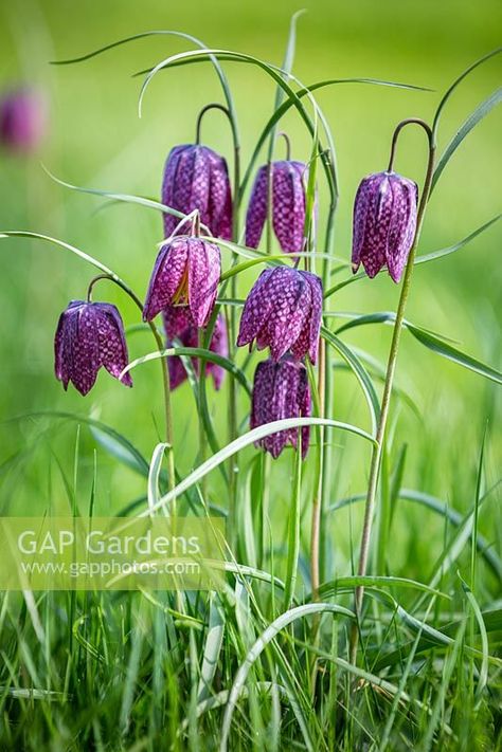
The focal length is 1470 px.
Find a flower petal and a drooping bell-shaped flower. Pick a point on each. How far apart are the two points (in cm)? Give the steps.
Flower petal: pixel (288, 204), depth: about 62.4 cm
Drooping bell-shaped flower: pixel (383, 223), depth: about 57.0 cm
Gap across the image: about 3.8 cm
Depth gap = 62.4 - 57.0 = 5.4 cm
Straight-line distance = sqrt(gap across the image^2 + depth gap^2) = sqrt(3.8^2 + 5.4^2) = 6.6 cm
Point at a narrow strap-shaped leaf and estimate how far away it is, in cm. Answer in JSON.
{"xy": [252, 439], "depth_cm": 54.4}
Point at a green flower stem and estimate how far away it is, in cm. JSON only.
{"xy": [389, 380], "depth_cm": 57.4}
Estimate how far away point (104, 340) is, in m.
0.586
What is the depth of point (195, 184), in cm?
61.7
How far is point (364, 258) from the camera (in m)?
0.580
